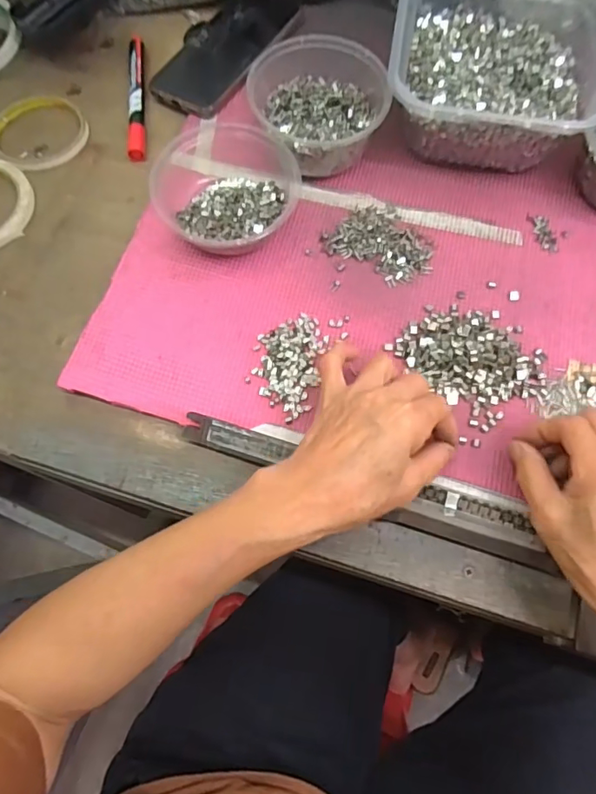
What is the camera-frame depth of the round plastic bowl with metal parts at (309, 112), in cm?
44.9
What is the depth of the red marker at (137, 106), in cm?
49.6
